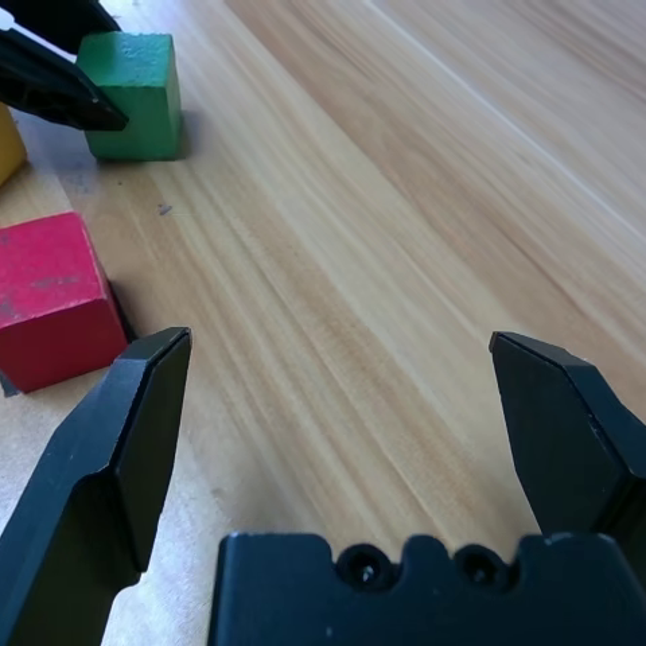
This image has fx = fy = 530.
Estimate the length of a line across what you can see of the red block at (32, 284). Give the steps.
Actual size ≈ 5.4 cm
Opposite edges: (14, 225), (62, 379)
Size in the image = √((62 - 14)² + (379 - 225)²) = 161 px
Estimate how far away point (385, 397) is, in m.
0.19
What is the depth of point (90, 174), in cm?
24.3
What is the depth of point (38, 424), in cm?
17.8
